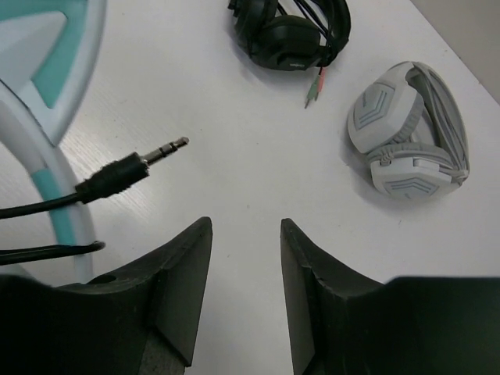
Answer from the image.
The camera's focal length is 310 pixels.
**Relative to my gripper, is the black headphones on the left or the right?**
right

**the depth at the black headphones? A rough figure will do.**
about 36 centimetres

